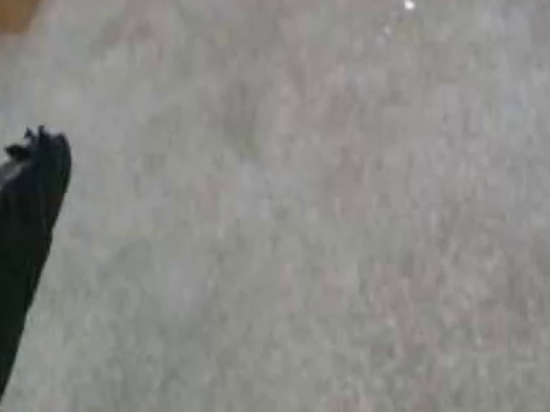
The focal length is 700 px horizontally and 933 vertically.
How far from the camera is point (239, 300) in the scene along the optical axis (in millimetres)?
396

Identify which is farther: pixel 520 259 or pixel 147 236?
pixel 147 236

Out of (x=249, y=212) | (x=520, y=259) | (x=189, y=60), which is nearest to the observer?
(x=520, y=259)

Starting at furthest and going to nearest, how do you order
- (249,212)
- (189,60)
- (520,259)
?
1. (189,60)
2. (249,212)
3. (520,259)

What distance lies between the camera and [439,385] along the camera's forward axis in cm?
32.3

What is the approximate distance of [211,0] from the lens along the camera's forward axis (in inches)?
24.31

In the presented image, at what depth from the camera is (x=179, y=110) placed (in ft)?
1.736

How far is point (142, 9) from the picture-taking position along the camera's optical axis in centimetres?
64.9

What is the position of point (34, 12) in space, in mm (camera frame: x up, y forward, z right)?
(154, 727, -252)

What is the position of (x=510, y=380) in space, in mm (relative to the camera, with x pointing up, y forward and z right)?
(-59, 312, 107)

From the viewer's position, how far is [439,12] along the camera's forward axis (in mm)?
493

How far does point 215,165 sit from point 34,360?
5.77 inches

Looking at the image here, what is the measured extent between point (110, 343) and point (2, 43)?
395 mm

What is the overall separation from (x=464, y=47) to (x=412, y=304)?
0.556 feet

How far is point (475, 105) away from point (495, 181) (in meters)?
0.055

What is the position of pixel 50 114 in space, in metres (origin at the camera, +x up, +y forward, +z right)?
(0.060, 0.594, -0.192)

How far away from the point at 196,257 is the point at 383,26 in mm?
195

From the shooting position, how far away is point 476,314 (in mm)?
338

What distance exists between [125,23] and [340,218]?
12.83 inches

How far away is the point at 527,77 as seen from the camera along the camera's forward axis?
424mm

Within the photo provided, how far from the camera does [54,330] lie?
430 mm

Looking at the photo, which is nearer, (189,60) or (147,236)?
(147,236)

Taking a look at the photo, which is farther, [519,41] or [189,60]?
[189,60]
